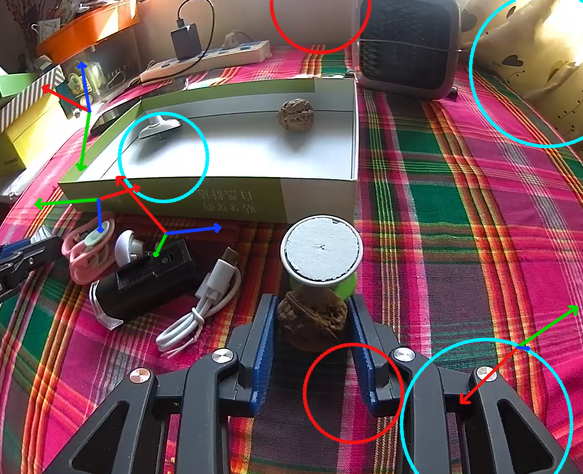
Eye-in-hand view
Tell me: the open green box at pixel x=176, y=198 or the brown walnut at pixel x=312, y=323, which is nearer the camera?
brown walnut
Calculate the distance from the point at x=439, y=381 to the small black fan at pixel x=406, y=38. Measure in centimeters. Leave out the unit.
28.7
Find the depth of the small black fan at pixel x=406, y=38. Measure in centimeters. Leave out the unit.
20.7
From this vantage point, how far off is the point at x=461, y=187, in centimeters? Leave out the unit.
16.7
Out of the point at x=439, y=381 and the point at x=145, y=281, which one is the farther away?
point at x=145, y=281
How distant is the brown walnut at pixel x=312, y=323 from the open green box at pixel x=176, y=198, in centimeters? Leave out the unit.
11.1
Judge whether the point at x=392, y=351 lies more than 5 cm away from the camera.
Yes.
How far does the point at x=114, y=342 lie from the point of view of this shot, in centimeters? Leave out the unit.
12.5
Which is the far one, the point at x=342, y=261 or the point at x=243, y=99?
point at x=243, y=99
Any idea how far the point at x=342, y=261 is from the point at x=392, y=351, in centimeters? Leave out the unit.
4.2
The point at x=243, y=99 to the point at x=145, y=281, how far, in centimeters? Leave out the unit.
19.9
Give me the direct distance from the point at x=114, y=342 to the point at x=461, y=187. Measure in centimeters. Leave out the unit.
24.2
